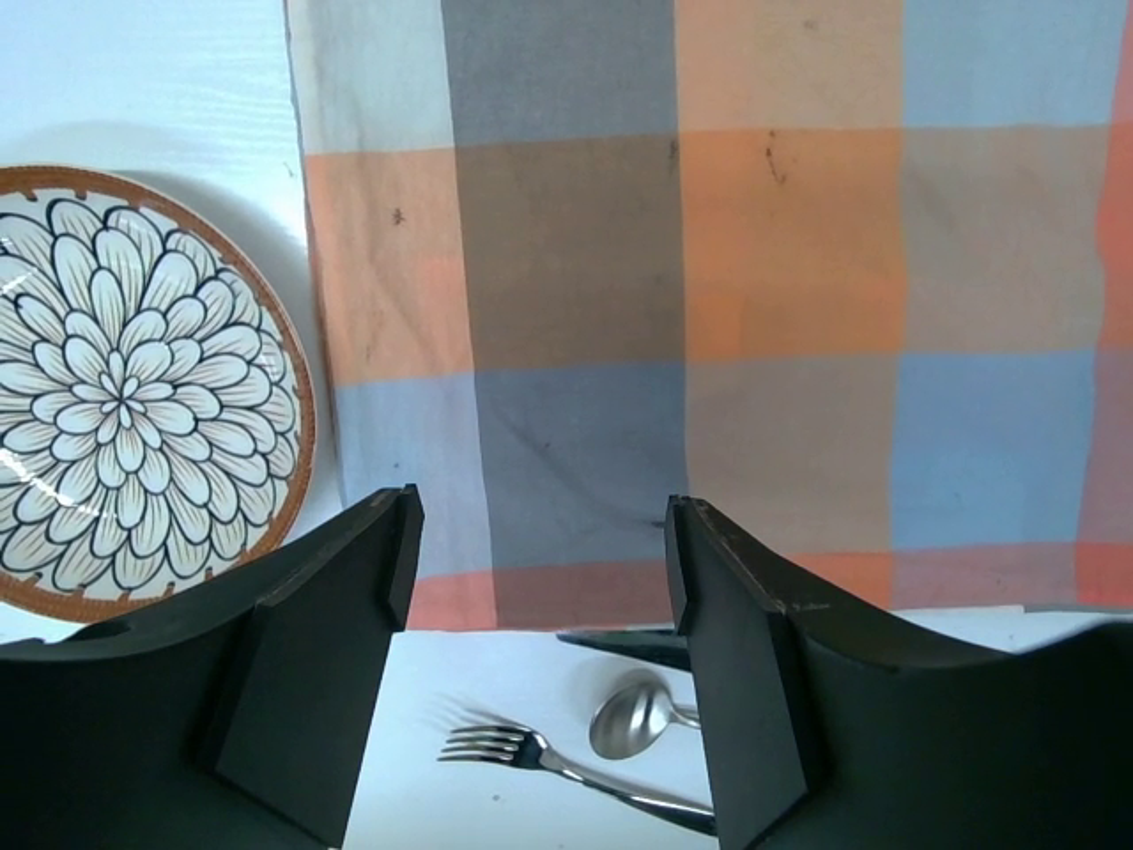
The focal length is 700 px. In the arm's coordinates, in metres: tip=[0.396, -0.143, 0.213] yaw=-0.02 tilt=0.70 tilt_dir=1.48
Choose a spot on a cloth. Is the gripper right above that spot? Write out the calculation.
Cloth: at (785, 261)
Going straight down, the gripper lands at: (533, 391)
Offset right in the picture ≈ 0.118 m
Offset up in the picture ≈ 0.062 m
Picture right, in the arm's axes = (cos(yaw), sin(yaw)) = (cos(-0.02), sin(-0.02)) = (1.000, -0.020)
Picture up, in the arm's axes = (-sin(yaw), cos(yaw)) = (0.020, 1.000)
Move = offset right × picture right + offset up × picture up = 0.118 × (1.000, -0.020) + 0.062 × (0.020, 1.000) = (0.119, 0.060) m
Goal = tip + move = (0.396, -0.143) + (0.119, 0.060) = (0.515, -0.083) m
Length of the move = √(0.119² + 0.060²) = 0.133 m
Lined up (within 0.02 m)? 0.133 ≥ 0.02, so no
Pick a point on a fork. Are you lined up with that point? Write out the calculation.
Fork: at (508, 744)
Going straight down, the gripper lands at: (533, 391)
Offset right in the picture ≈ -0.013 m
Offset up in the picture ≈ -0.201 m
Picture right, in the arm's axes = (cos(yaw), sin(yaw)) = (cos(-0.02), sin(-0.02)) = (1.000, -0.020)
Picture up, in the arm's axes = (-sin(yaw), cos(yaw)) = (0.020, 1.000)
Move = offset right × picture right + offset up × picture up = -0.013 × (1.000, -0.020) + (-0.201) × (0.020, 1.000) = (-0.017, -0.201) m
Goal = tip + move = (0.396, -0.143) + (-0.017, -0.201) = (0.379, -0.344) m
Length of the move = √((-0.017)² + (-0.201)²) = 0.202 m
Lined up (within 0.02 m)? 0.202 ≥ 0.02, so no
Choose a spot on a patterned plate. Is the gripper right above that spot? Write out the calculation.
Patterned plate: at (160, 415)
Going straight down, the gripper lands at: (533, 391)
Offset right in the picture ≈ -0.179 m
Offset up in the picture ≈ -0.012 m
Picture right, in the arm's axes = (cos(yaw), sin(yaw)) = (cos(-0.02), sin(-0.02)) = (1.000, -0.020)
Picture up, in the arm's axes = (-sin(yaw), cos(yaw)) = (0.020, 1.000)
Move = offset right × picture right + offset up × picture up = -0.179 × (1.000, -0.020) + (-0.012) × (0.020, 1.000) = (-0.179, -0.008) m
Goal = tip + move = (0.396, -0.143) + (-0.179, -0.008) = (0.217, -0.151) m
Length of the move = √((-0.179)² + (-0.008)²) = 0.179 m
Lined up (within 0.02 m)? 0.179 ≥ 0.02, so no
